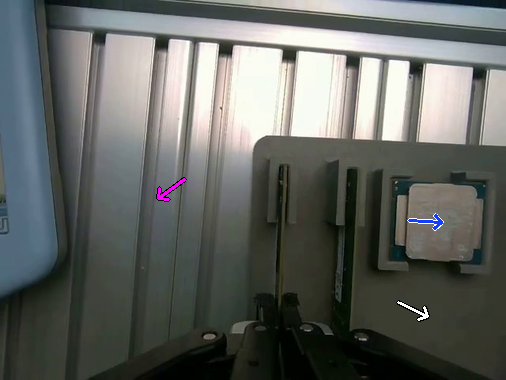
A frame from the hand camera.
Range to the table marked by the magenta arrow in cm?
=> 19.3 centimeters
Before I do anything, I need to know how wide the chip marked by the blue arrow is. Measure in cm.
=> 5.1 centimeters
